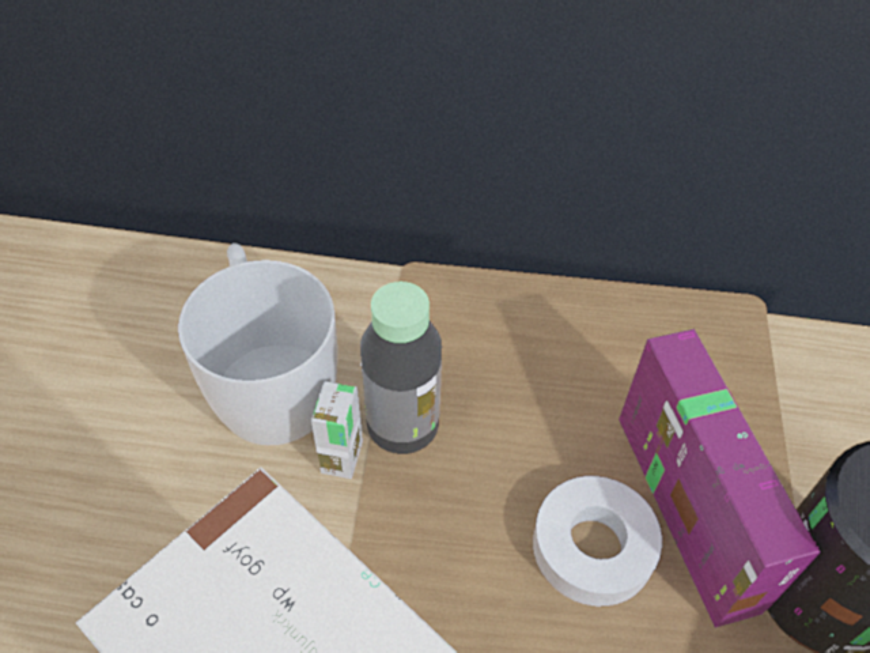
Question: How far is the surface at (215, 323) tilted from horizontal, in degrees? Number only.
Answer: 87

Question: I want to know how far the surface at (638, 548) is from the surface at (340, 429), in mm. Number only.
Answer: 176

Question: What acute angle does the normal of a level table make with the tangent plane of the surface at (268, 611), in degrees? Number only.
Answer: 90

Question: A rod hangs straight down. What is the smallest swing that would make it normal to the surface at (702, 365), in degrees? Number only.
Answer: 0

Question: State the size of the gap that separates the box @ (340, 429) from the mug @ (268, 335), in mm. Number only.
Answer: 5

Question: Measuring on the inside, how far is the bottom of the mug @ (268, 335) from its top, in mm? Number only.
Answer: 75

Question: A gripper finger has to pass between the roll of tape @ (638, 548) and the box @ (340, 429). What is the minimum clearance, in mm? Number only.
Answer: 112

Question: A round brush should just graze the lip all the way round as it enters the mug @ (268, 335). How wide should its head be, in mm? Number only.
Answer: 84

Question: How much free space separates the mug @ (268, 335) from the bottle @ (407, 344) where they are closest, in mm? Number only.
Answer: 18

